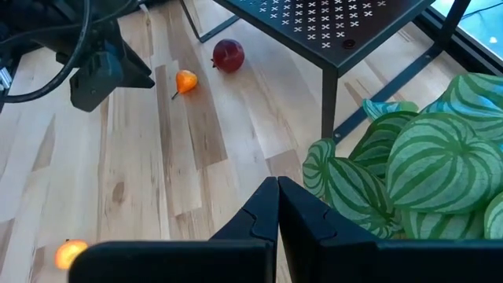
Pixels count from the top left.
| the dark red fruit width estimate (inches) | 1.8 |
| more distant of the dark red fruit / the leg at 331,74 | dark red fruit |
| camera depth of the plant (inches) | 5.9 |
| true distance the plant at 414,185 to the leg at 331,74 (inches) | 3.9 |
